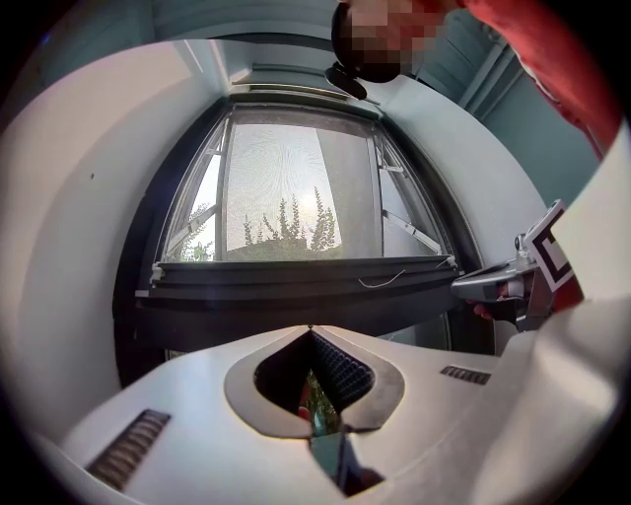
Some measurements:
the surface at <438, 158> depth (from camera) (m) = 0.369
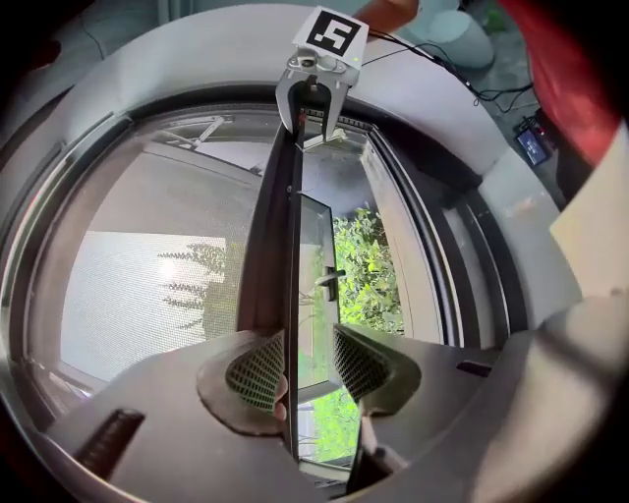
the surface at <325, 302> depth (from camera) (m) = 0.484
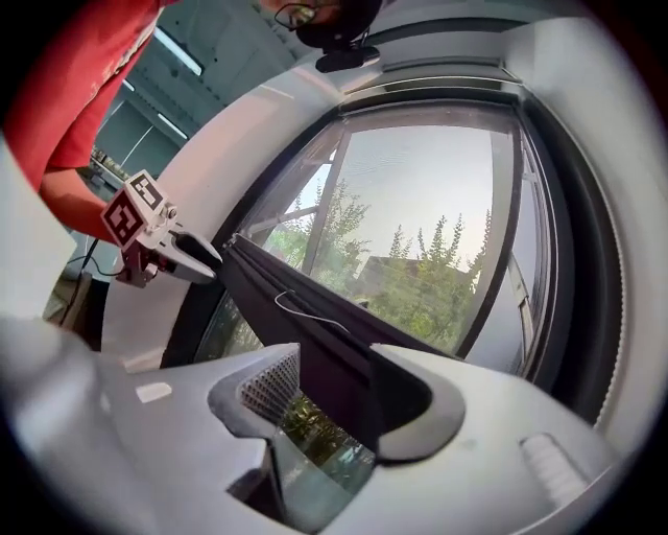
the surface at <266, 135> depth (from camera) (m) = 0.410
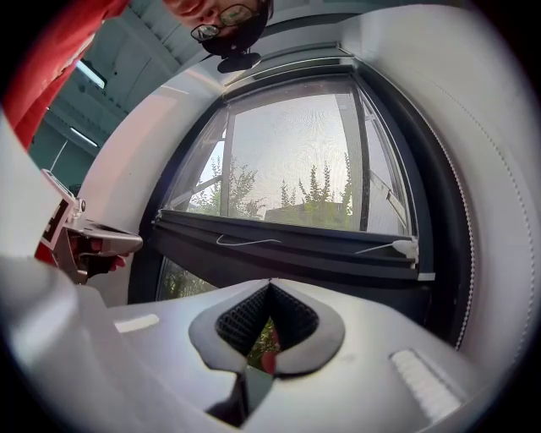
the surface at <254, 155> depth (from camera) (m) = 0.617
